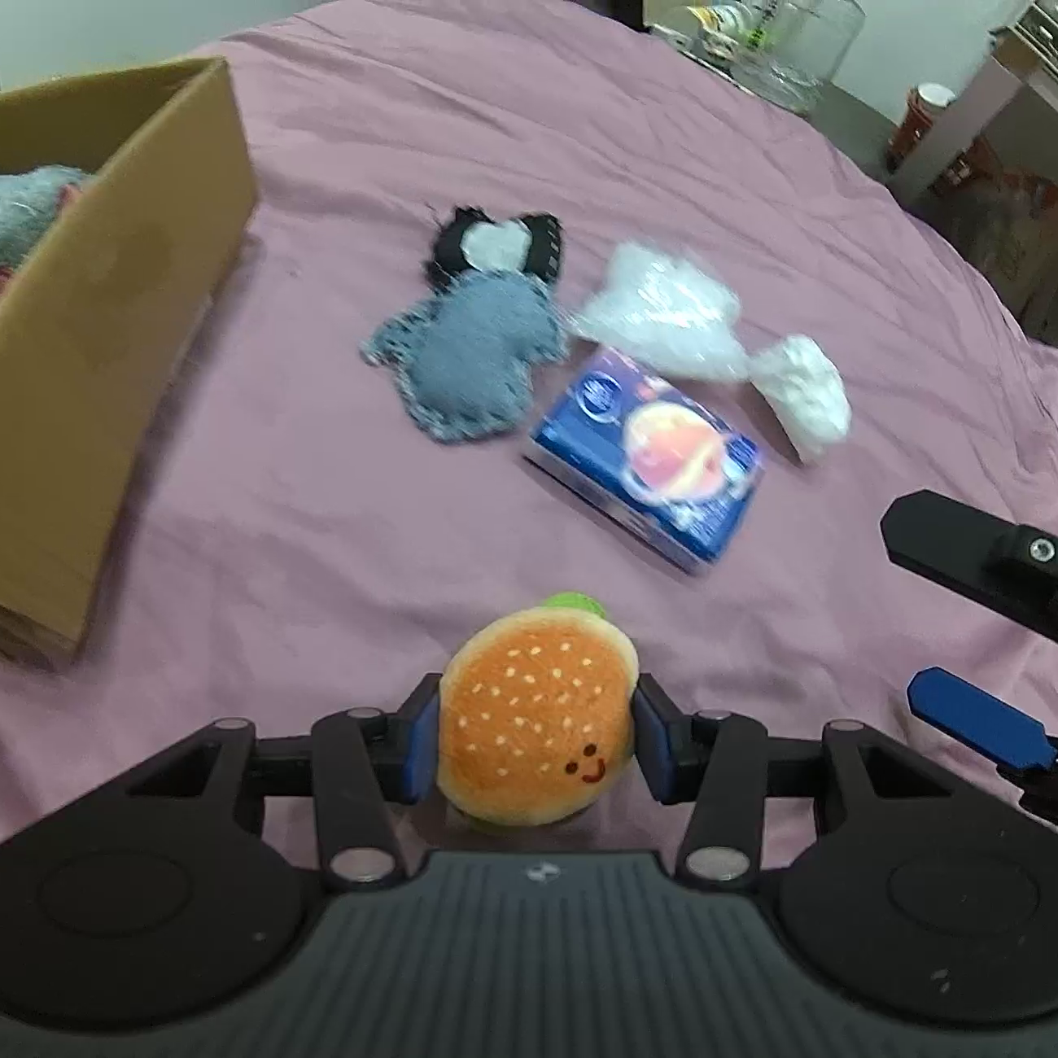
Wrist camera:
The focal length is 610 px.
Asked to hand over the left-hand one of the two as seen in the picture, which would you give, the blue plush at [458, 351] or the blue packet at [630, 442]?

the blue plush

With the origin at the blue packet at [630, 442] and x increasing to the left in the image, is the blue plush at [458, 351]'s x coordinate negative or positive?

positive

